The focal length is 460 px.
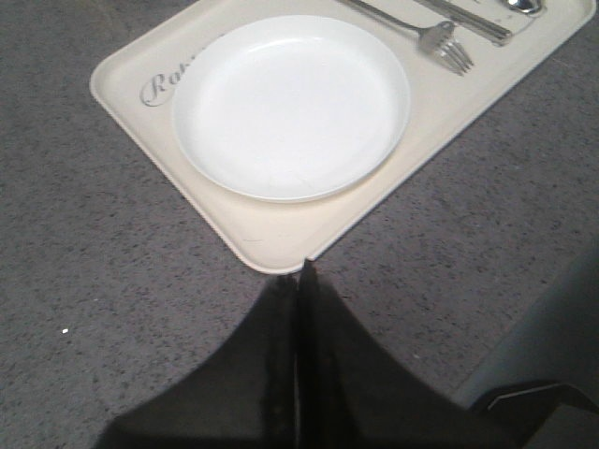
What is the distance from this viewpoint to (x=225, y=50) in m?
0.40

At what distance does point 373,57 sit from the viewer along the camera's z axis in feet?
1.25

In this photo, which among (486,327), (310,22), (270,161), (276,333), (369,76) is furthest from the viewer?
(310,22)

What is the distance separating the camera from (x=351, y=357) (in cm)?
7.8

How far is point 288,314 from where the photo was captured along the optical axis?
0.10m

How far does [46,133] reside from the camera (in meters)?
0.39

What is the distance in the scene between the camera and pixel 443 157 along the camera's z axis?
339 mm

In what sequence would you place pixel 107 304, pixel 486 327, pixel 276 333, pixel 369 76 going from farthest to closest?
1. pixel 369 76
2. pixel 107 304
3. pixel 486 327
4. pixel 276 333

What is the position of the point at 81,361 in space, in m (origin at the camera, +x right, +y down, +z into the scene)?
(-0.138, 0.100, 0.292)

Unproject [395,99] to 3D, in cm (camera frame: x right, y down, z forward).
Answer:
(7.4, -8.1, 35.9)

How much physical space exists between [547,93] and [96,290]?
363mm

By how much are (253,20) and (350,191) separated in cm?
20.9

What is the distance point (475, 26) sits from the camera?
15.65 inches

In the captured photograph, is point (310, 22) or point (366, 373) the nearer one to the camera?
point (366, 373)

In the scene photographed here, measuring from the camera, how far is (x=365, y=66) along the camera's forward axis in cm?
38.4

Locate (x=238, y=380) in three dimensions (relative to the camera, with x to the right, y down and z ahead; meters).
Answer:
(-0.009, 0.027, 0.070)

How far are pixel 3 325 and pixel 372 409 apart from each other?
0.33 m

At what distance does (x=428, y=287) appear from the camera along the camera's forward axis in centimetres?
29.2

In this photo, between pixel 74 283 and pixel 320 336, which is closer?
pixel 320 336

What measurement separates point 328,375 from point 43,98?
16.86 inches

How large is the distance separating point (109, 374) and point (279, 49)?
0.945 ft

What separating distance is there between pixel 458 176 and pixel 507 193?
34 mm
